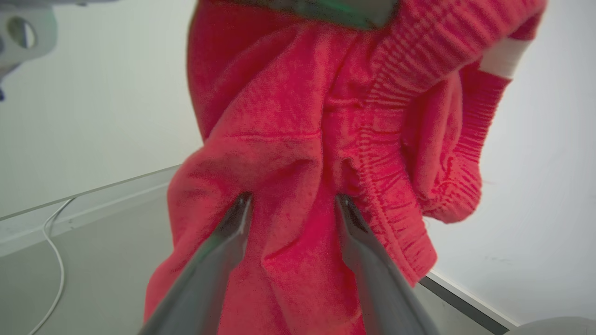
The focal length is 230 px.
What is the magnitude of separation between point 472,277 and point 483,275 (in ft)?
0.09

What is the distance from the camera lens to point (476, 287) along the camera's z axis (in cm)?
60.5

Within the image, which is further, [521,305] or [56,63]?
[521,305]

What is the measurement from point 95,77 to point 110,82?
2.5 cm

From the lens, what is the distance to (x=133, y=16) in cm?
43.1

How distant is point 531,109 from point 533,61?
0.296 ft

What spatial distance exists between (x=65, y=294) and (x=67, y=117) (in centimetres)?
31.6

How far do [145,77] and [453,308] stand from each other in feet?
3.21

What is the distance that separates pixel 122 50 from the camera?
440mm

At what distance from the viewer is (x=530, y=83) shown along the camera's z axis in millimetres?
417

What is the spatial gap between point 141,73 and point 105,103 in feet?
0.32

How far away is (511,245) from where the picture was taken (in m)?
0.52

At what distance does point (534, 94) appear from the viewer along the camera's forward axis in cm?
41.8

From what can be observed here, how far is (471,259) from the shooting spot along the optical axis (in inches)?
23.49

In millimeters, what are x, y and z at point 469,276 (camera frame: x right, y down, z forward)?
(482, 254, 612)

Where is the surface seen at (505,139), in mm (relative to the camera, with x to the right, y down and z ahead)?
(456, -101, 473)

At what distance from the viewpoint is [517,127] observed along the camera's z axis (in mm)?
453

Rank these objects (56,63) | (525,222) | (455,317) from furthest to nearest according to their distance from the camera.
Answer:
(455,317)
(525,222)
(56,63)

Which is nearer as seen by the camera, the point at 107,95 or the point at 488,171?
the point at 107,95

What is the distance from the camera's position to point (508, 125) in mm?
463

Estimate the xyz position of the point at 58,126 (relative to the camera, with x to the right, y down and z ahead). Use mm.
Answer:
(-441, -111, 401)

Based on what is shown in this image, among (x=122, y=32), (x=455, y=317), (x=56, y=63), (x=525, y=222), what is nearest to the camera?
(x=56, y=63)

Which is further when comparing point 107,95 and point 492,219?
point 492,219
